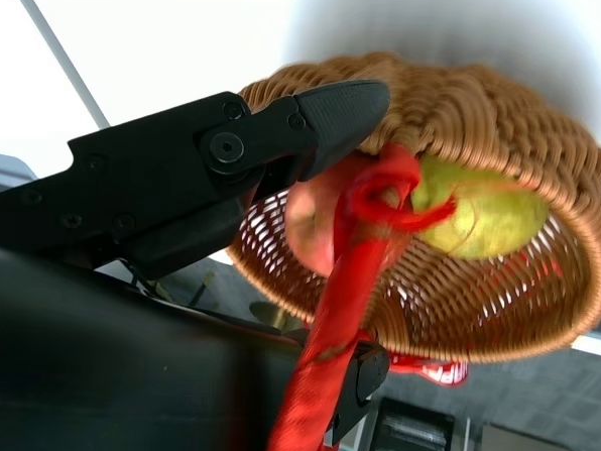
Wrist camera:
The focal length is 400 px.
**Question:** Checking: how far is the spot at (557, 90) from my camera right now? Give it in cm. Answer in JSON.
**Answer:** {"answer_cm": 19.8}

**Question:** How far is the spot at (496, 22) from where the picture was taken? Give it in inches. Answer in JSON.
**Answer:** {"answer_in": 7.2}

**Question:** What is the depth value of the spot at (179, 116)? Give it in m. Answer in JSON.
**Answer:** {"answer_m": 0.082}

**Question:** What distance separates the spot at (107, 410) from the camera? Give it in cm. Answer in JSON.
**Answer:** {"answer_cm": 6.6}

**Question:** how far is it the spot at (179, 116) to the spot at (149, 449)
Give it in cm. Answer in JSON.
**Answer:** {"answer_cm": 6.3}

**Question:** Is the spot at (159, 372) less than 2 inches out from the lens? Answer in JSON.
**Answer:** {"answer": false}

